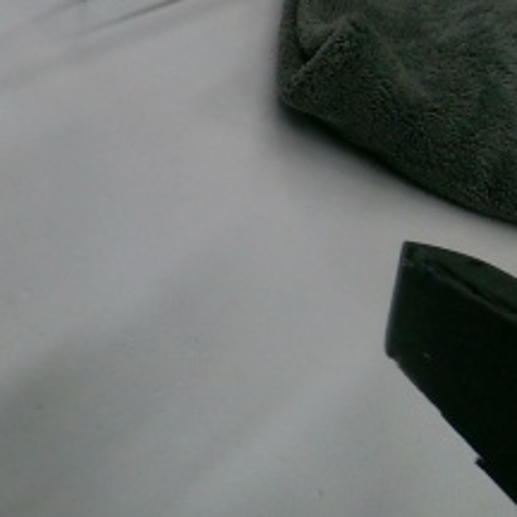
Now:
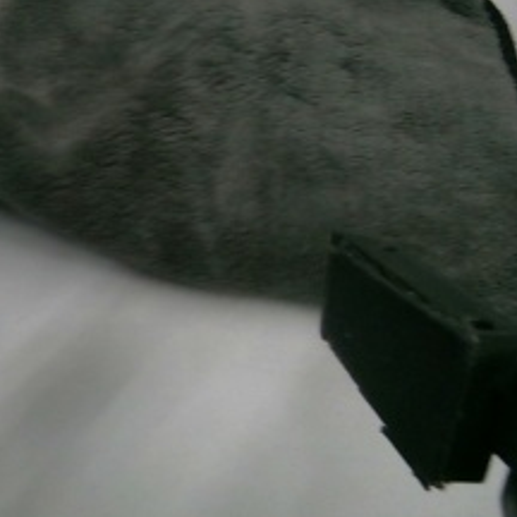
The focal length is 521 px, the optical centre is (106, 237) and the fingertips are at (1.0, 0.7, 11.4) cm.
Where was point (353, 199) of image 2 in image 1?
out of view
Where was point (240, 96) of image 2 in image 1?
out of view
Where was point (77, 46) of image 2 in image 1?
[381, 19]
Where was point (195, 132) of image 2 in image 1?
out of view
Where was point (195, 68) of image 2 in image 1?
[509, 37]
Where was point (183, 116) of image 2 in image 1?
[511, 71]
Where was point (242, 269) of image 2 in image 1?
out of view
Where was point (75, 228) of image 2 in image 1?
[428, 149]
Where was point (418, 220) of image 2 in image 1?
out of view
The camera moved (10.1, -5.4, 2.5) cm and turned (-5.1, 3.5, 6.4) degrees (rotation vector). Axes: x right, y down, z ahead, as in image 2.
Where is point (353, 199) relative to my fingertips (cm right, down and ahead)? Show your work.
In image 1: out of view, so can't triangulate
Depth by eye ~ 16.6 cm
Right of the camera = (x - centre x) * depth / focal length = (353 - 106) * 16.6 / 521 = 7.9 cm
Down from the camera = (y - centre y) * depth / focal length = (199 - 237) * 16.6 / 521 = -1.2 cm
From the fingertips = (right, down, depth) - fingertips = (7.9, -1.2, 16.6) - (1.0, 0.7, 11.4) = (6.9, -1.9, 5.2) cm
Would closing now pinch that exact spot? no
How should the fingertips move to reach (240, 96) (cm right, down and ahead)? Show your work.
In image 1: out of view, so can't triangulate
Depth by eye ~ 17.7 cm
Right of the camera = (x - centre x) * depth / focal length = (240 - 106) * 17.7 / 521 = 4.6 cm
Down from the camera = (y - centre y) * depth / focal length = (96 - 237) * 17.7 / 521 = -4.8 cm
From the fingertips = (right, down, depth) - fingertips = (4.6, -4.8, 17.7) - (1.0, 0.7, 11.4) = (3.6, -5.5, 6.3) cm
Would closing now pinch that exact spot? no
